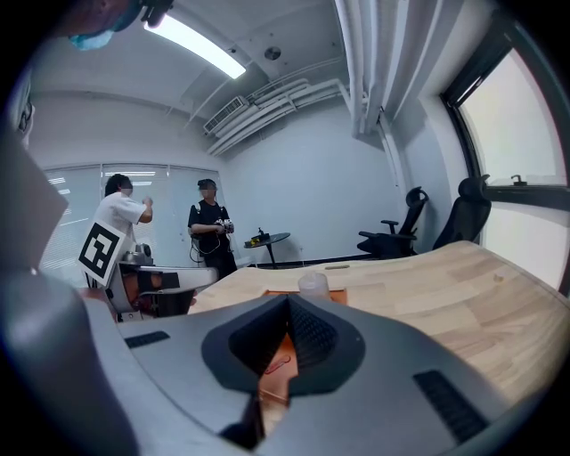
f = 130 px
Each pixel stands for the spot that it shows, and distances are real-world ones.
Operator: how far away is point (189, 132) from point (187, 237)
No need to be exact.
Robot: It's about 2.1 m.
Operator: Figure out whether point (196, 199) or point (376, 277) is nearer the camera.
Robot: Point (376, 277).
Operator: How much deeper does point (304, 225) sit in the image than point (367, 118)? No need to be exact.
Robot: Close to 1.1 m.
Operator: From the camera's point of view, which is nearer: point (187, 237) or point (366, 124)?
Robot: Point (366, 124), by the look of it.
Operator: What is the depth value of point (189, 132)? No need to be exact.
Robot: The depth is 2.0 m.
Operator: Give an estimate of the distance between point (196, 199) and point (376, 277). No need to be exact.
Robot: Roughly 2.7 m in a straight line.
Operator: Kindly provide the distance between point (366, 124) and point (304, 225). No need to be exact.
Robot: roughly 1.8 m
